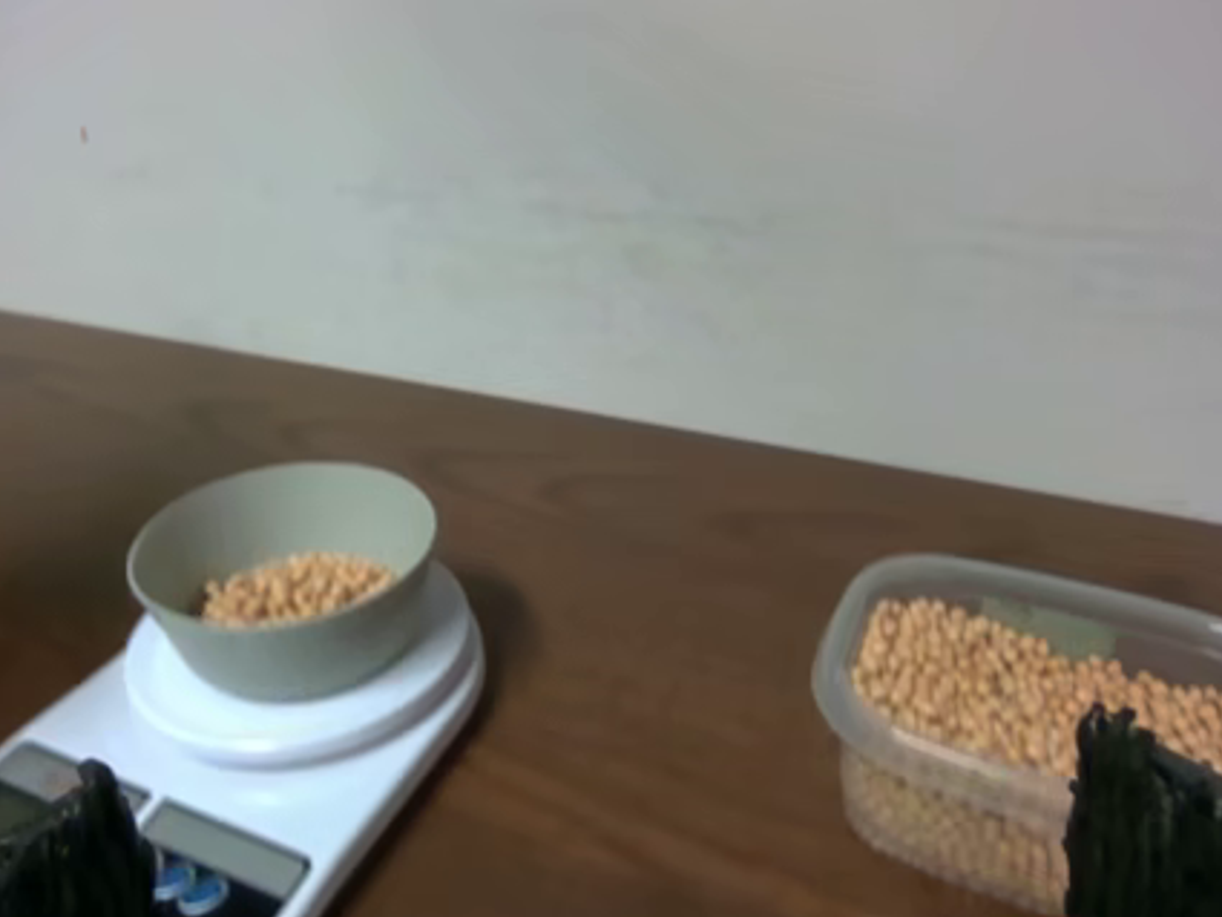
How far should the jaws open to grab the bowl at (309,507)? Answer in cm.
11 cm.

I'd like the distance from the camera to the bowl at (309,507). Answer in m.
0.43 m.

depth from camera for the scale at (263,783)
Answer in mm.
342 mm.

